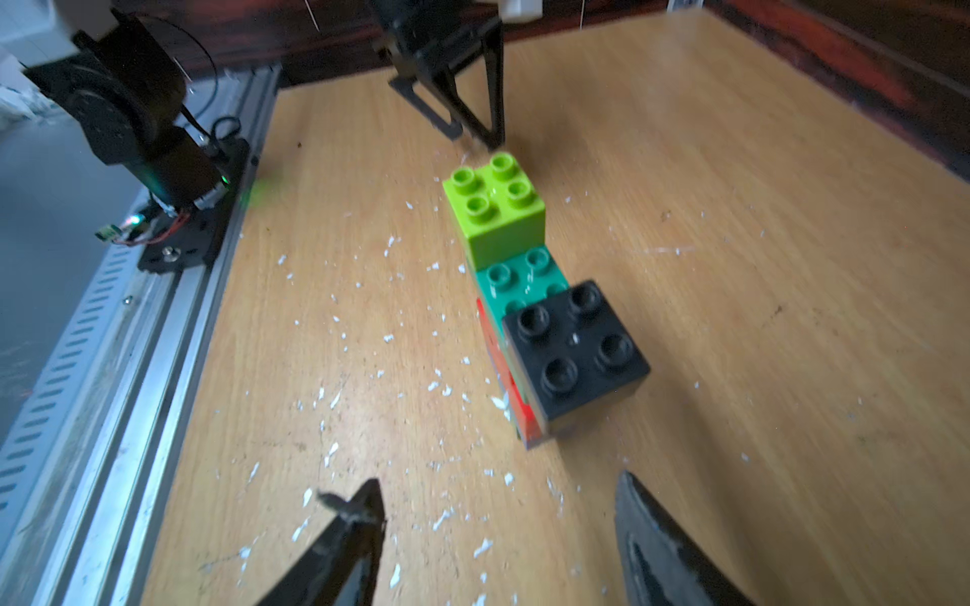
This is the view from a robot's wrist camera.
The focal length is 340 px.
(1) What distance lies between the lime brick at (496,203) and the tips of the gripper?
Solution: approx 9.0 cm
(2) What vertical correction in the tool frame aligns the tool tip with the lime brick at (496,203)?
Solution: 6.2 cm up
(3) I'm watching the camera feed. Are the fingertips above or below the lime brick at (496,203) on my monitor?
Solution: below
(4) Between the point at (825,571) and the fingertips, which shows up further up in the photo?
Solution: the fingertips
